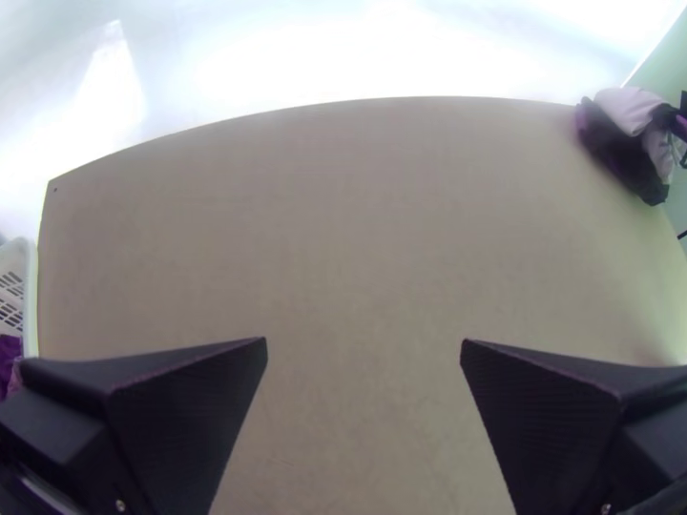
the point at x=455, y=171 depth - 43 cm.
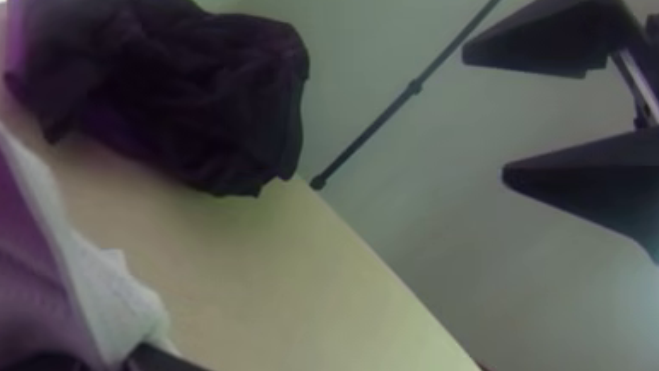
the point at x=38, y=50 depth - 39 cm.
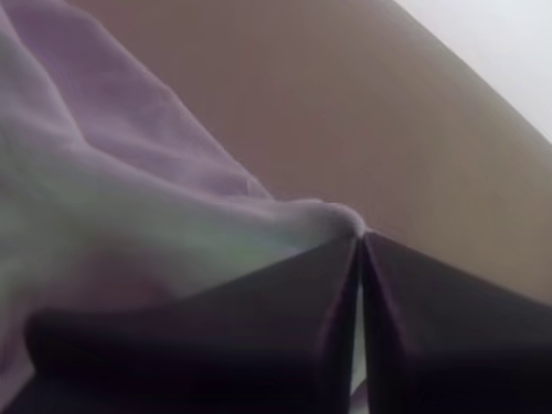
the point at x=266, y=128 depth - 30 cm.
